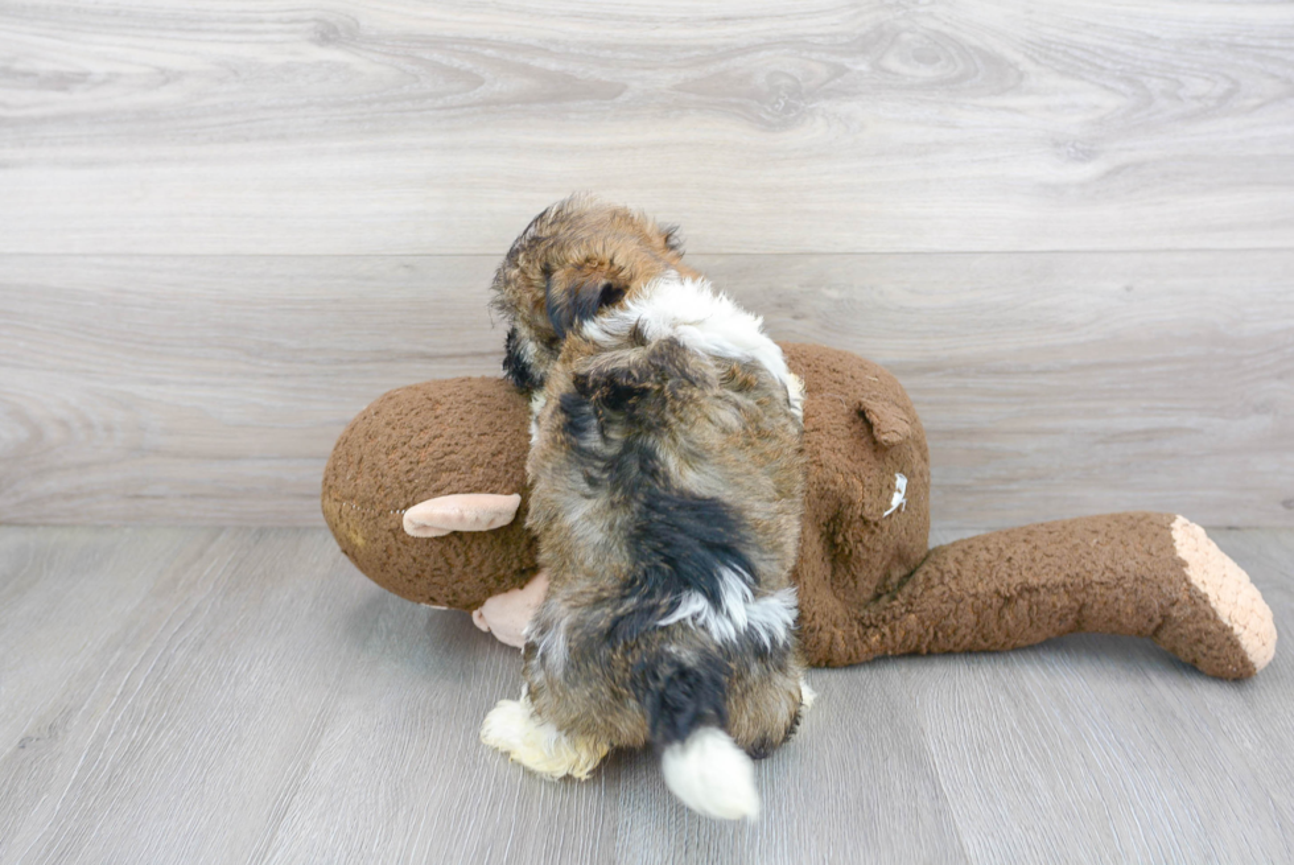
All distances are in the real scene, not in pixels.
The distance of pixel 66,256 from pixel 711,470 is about 43.3 cm.
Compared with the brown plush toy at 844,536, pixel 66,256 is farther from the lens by 11.5 cm.
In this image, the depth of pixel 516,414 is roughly 55.7 cm.
